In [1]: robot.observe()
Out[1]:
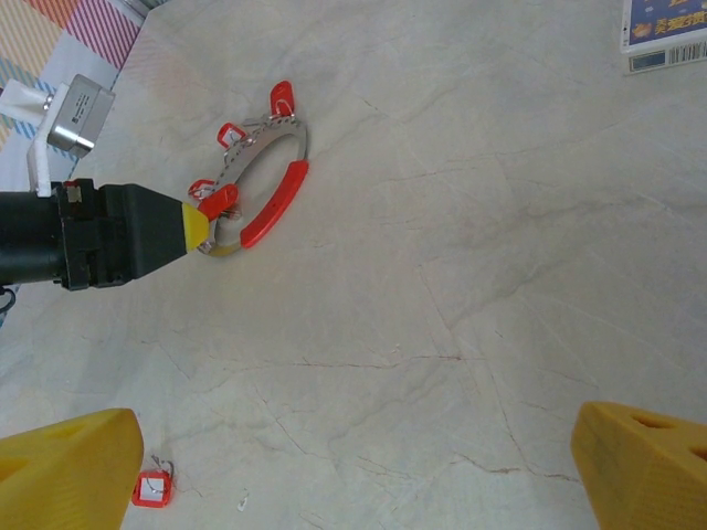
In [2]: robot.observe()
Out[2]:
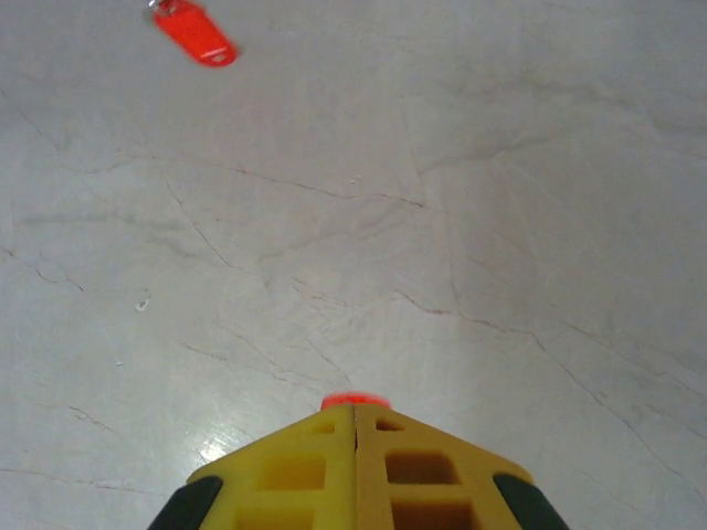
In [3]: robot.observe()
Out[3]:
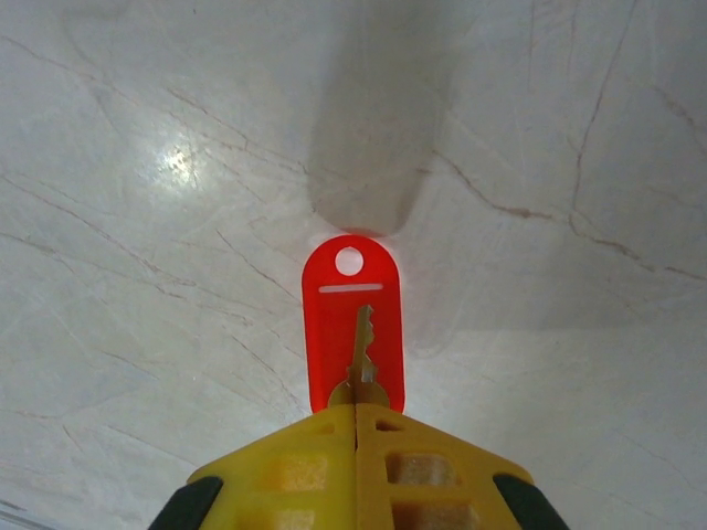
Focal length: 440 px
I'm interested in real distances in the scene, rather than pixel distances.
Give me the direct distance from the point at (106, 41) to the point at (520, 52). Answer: 3.0 in
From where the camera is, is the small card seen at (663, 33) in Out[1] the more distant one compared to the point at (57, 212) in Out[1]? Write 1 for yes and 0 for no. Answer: 0
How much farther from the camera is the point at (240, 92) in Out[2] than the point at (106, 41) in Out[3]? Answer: 6.1 in
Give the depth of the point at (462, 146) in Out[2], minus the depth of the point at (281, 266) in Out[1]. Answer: -3.8 in
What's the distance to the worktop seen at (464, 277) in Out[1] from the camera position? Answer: 9.2 in
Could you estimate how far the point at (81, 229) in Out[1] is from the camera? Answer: 9.7 in
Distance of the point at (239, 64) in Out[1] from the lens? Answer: 18.0 in
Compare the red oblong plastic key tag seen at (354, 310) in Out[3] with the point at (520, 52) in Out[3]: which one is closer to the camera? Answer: the point at (520, 52) in Out[3]
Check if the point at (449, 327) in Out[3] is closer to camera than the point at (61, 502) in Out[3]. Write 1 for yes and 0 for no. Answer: 1
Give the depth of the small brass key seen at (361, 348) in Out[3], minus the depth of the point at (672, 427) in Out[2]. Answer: -3.7 in
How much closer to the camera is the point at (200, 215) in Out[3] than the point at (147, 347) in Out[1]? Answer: 10.8 in
